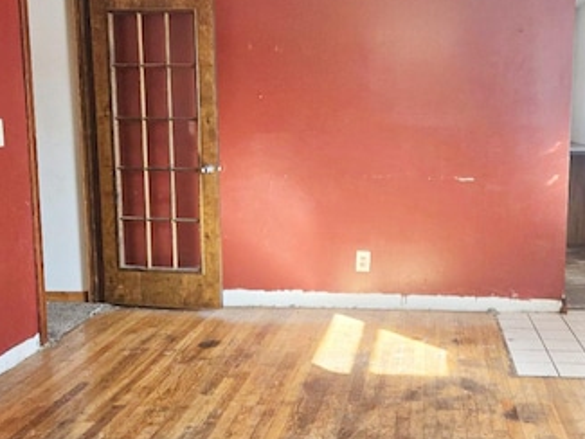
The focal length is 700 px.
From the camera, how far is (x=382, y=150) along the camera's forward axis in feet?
14.9

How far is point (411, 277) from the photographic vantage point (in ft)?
15.1

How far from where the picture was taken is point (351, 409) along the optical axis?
3.04 m

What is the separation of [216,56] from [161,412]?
2.43 metres

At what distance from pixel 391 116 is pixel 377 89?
0.20 metres

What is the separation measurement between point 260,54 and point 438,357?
2.26 metres

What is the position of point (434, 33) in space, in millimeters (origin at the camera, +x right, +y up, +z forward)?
(901, 1174, 4374)

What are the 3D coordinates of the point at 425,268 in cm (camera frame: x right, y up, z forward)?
(89, -33, 458)

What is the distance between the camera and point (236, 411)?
3.09m

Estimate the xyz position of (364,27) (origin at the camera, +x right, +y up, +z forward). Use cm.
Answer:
(46, 122, 446)

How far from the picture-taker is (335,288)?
15.4ft

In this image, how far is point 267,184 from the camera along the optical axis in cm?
470

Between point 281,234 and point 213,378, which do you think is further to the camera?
point 281,234

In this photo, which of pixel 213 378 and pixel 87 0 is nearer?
pixel 213 378

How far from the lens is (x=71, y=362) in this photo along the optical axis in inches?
151

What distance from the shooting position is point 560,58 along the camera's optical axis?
4.22 m

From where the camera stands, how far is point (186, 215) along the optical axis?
482 cm

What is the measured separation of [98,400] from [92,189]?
192 cm

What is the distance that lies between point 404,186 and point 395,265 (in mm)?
530

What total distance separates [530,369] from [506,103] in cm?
176
